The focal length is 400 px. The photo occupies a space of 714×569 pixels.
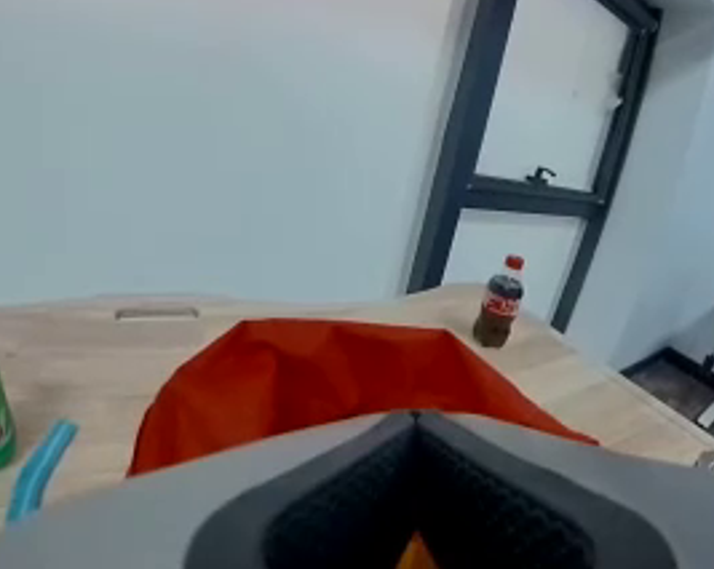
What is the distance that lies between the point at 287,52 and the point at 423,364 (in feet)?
2.740

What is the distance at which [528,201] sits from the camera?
1.293 m

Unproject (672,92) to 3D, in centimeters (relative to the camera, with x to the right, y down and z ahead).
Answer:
(123.4, -72.7, 118.2)

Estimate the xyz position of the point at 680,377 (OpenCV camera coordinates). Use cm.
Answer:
(185.5, 61.8, 194.2)

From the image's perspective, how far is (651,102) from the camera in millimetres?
1263

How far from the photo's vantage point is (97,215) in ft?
2.628

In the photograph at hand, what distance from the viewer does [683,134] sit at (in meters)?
1.189

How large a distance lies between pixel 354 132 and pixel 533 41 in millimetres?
667

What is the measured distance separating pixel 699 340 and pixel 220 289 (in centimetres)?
257.8

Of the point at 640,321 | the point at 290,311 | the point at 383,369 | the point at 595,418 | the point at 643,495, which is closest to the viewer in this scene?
the point at 643,495

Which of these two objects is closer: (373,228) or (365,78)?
(365,78)

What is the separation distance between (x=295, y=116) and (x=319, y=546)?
92.5 cm

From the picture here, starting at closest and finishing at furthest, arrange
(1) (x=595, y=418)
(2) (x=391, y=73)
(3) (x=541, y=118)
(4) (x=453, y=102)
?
(1) (x=595, y=418) → (2) (x=391, y=73) → (4) (x=453, y=102) → (3) (x=541, y=118)

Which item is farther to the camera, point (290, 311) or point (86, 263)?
point (86, 263)

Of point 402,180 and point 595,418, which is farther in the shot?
point 402,180

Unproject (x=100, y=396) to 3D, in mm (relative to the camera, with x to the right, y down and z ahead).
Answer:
(-281, 129, 416)

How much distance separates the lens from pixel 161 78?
2.382 feet

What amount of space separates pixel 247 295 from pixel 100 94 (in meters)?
0.579

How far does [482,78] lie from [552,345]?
28.59 inches

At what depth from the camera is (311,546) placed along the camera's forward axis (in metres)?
0.077

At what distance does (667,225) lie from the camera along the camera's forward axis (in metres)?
1.343

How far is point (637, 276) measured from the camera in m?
1.447

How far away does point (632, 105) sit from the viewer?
4.287ft
